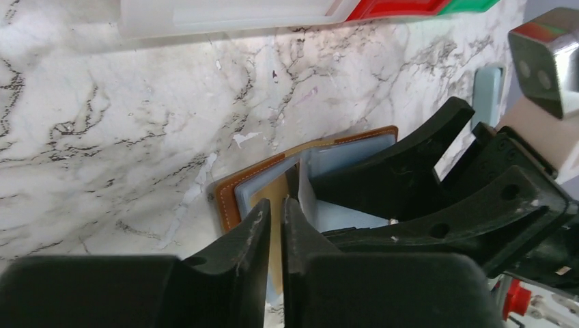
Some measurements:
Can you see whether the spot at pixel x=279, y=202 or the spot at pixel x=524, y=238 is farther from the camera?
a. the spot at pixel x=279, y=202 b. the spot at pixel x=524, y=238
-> a
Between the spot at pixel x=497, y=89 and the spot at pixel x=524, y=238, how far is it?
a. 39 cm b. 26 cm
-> a
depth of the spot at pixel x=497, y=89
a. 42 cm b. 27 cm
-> a
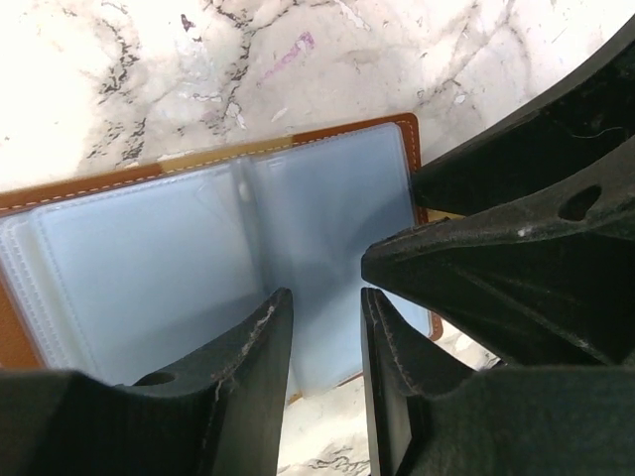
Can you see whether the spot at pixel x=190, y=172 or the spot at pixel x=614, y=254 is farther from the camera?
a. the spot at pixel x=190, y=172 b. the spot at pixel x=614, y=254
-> a
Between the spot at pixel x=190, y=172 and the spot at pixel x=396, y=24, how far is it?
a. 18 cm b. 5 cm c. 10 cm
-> c
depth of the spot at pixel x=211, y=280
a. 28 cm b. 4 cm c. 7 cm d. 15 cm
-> d
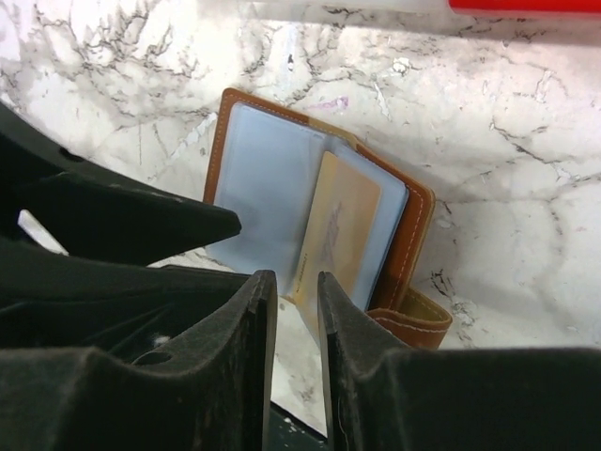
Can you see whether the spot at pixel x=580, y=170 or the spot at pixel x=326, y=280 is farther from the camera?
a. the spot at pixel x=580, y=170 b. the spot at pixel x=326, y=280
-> a
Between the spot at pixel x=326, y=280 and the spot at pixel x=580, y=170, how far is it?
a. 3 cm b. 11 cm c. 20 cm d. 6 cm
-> b
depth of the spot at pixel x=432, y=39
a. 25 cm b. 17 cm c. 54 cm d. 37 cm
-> b
